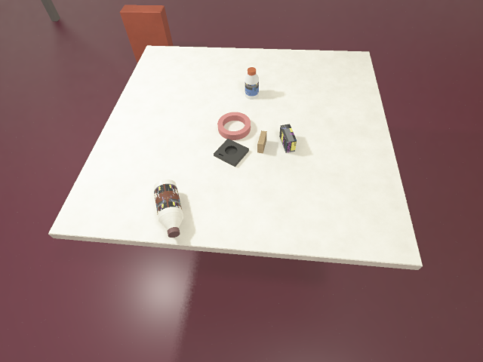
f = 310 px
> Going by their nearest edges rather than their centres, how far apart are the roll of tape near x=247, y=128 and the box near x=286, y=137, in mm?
99
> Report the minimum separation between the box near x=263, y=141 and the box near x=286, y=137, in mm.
45
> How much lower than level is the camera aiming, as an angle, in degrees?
54
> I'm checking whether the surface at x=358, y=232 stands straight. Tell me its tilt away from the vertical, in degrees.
90
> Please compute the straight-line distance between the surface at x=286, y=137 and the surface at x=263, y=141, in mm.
71
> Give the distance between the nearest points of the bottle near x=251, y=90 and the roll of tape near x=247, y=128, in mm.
103
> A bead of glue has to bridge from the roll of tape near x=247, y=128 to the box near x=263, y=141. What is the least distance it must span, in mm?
48
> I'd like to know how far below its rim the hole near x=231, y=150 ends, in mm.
12
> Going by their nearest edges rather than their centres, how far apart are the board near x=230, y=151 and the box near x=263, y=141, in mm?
27
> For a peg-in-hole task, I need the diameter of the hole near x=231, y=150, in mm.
39
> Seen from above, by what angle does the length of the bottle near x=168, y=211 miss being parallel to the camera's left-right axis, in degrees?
73
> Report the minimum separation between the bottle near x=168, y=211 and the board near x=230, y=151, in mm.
160
